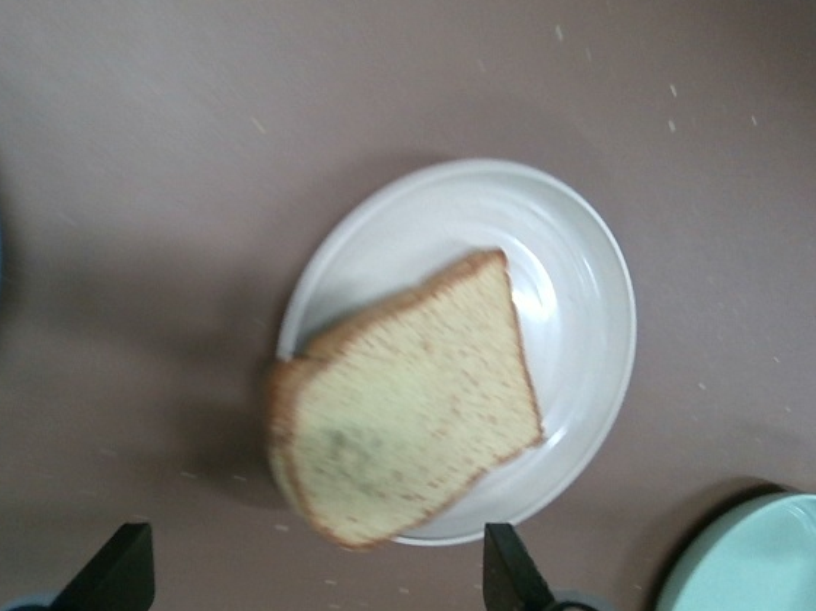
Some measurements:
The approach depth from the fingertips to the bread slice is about 10.0 cm.
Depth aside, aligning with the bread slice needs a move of 3.4 cm to the right and 1.6 cm up.
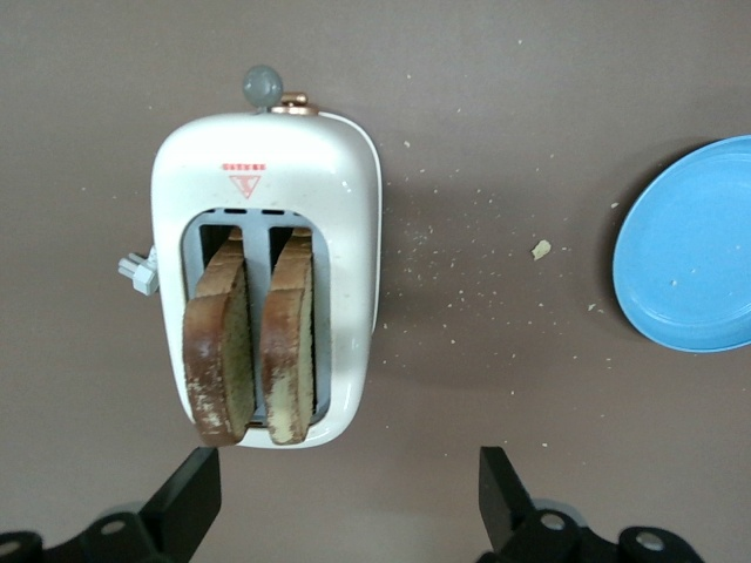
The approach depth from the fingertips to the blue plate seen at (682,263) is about 26.5 cm.
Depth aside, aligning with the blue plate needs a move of 29.3 cm to the right and 6.1 cm up.
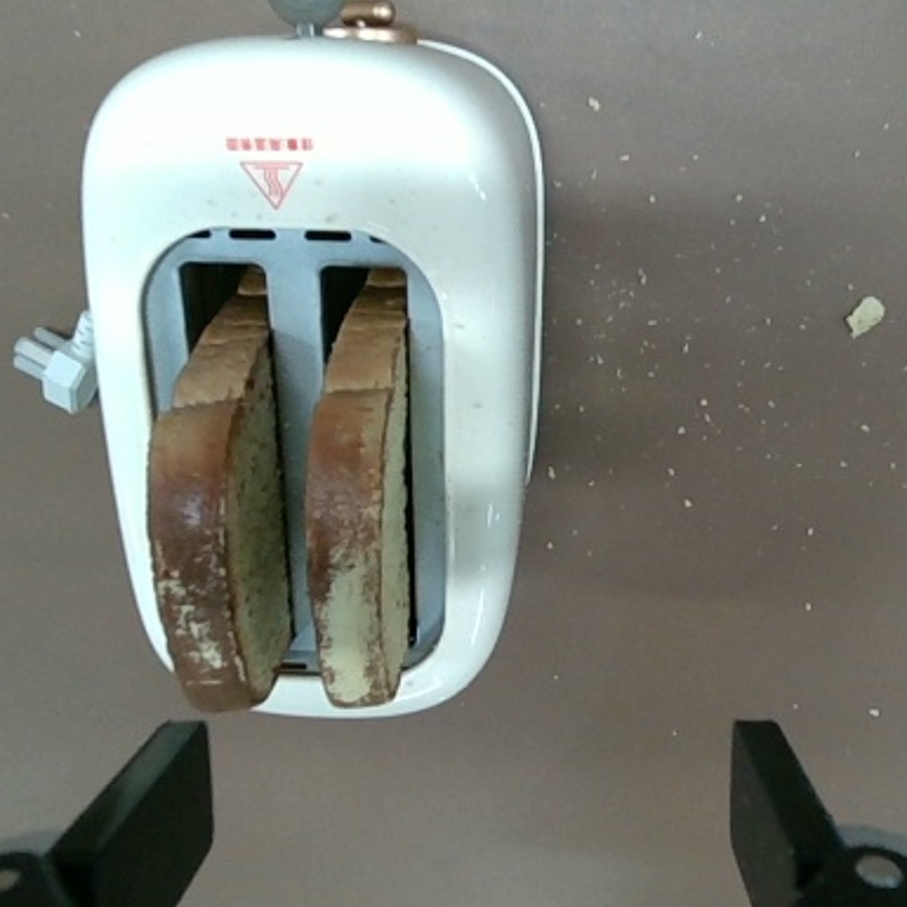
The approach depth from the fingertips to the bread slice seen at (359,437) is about 6.3 cm.
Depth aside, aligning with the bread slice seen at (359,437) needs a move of 3.2 cm to the left and 4.8 cm up.
